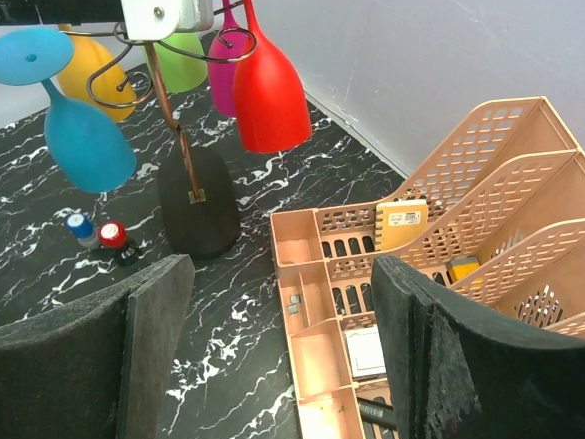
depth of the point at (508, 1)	46.5 centimeters
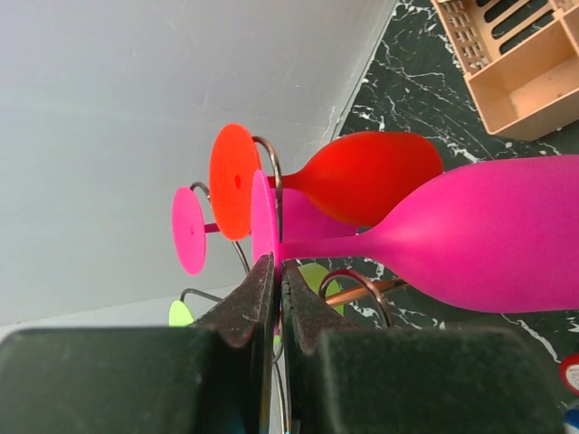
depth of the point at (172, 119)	51.4 centimeters
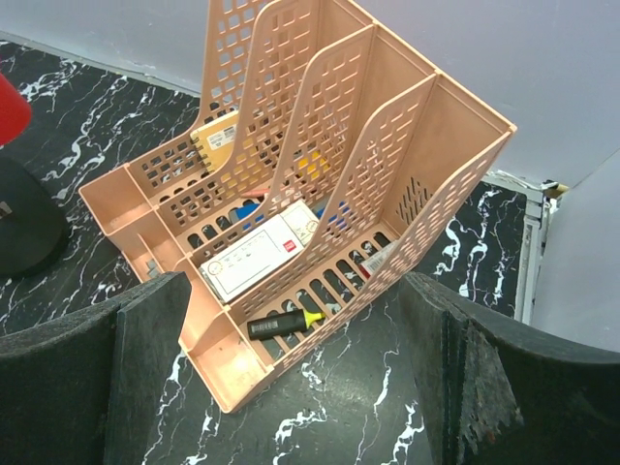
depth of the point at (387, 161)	39.9 centimeters
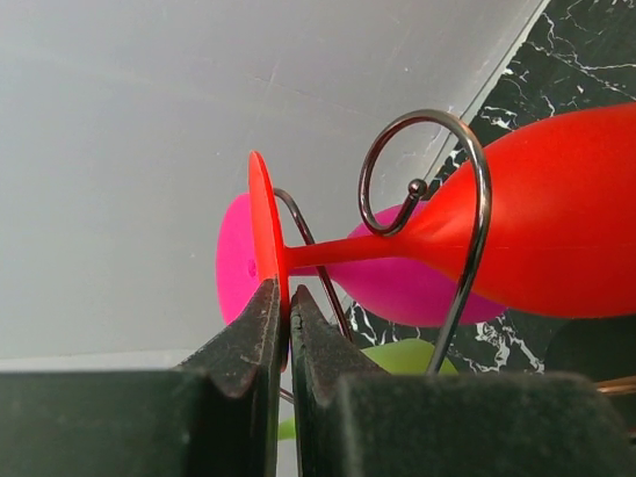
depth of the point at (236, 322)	10.4 centimeters
